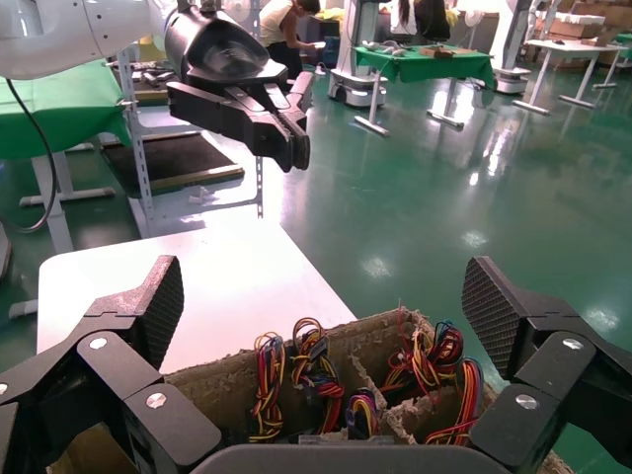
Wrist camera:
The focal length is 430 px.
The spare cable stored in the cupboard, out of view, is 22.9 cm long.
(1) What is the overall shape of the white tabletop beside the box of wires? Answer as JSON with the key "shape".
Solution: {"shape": "rectangular"}
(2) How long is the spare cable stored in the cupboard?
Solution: The spare cable is 22.9 cm long.
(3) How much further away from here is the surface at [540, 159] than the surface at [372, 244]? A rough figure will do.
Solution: 1.2 metres
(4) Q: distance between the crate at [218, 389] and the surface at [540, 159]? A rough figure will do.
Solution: 3.8 metres
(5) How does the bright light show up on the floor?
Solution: As shiny, glaring reflections
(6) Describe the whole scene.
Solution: A pair of black gripper jaws frames a cardboard box holding bundles of multicoloured wires, next to a white tabletop. Another robot arm with a black gripper reaches in from the upper left. Behind them is a large workspace with a glossy green floor, tables, some with green covers, and a few people.
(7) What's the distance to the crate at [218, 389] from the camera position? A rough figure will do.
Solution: 0.4 metres
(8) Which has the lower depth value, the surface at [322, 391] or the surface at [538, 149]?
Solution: The surface at [322, 391]
